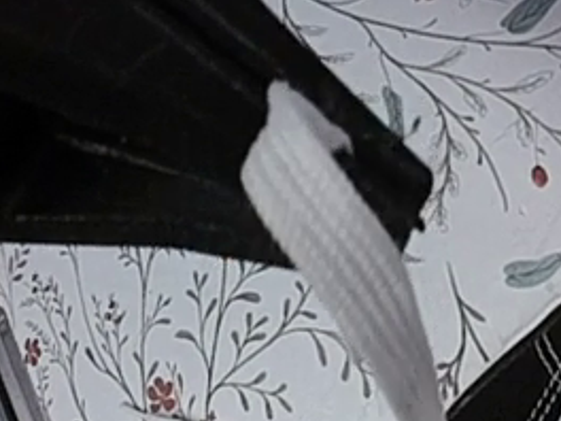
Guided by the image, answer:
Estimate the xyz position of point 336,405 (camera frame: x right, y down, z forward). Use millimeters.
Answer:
(19, 71, 257)

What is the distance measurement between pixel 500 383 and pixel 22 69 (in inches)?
6.60

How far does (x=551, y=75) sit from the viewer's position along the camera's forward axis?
0.250m

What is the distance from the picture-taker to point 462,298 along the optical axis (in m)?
0.243

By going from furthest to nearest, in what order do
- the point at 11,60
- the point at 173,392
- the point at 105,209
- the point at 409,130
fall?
1. the point at 173,392
2. the point at 409,130
3. the point at 105,209
4. the point at 11,60

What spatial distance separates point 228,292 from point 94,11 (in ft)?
0.748

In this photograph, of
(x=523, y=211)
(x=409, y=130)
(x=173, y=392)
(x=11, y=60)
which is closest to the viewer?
(x=11, y=60)

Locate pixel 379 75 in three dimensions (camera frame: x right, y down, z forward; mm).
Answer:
(40, -55, 292)

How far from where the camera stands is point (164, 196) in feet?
0.351

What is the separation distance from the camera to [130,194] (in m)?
0.108

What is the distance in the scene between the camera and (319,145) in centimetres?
8.2

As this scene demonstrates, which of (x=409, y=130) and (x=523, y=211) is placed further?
(x=409, y=130)

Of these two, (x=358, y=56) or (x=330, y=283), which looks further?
(x=358, y=56)

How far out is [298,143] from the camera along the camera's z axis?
0.263 ft

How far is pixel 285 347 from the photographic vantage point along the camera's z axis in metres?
0.276

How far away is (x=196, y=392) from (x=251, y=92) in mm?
229

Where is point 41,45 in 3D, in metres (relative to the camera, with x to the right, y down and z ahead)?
(-0.026, -0.017, 0.074)

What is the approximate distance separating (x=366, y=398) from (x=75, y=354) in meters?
0.155

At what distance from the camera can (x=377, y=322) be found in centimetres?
8.1

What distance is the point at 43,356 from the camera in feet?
1.142

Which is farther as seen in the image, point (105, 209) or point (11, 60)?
point (105, 209)

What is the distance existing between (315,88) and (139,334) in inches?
9.89
